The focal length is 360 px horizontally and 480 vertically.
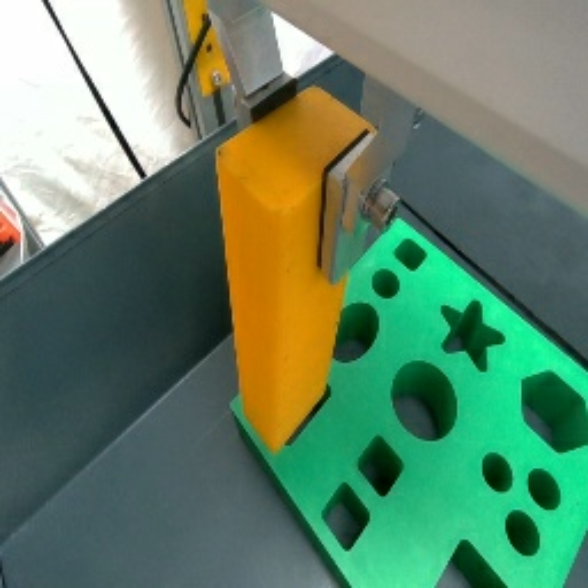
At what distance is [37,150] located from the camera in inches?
11.95

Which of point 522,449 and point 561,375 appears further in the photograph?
point 561,375

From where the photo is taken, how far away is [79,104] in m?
0.307

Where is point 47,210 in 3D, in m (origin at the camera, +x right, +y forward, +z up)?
(-0.224, 0.331, 0.059)

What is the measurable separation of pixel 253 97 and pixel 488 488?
261 millimetres

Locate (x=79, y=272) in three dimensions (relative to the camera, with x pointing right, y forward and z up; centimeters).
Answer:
(-15.9, 27.1, 1.3)

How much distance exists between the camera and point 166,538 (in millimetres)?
301

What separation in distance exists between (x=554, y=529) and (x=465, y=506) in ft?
0.193

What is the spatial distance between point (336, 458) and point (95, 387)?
211 mm

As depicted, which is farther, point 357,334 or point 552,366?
point 357,334

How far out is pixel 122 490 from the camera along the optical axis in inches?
12.57

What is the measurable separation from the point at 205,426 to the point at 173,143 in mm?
227

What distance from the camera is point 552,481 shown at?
0.864 ft

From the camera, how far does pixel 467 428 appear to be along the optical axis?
0.280 m

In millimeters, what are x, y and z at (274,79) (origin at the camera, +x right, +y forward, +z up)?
(-5, 132, 60)

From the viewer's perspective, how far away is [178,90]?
1.086ft

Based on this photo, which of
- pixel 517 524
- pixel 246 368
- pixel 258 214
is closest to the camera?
pixel 258 214

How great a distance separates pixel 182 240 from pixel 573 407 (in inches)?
13.69

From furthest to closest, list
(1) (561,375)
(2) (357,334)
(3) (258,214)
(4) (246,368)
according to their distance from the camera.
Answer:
(2) (357,334)
(1) (561,375)
(4) (246,368)
(3) (258,214)

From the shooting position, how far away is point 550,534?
0.246 m

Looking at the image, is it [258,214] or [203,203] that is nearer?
[258,214]

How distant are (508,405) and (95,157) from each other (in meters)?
0.397

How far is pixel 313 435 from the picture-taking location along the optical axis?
28.4 cm
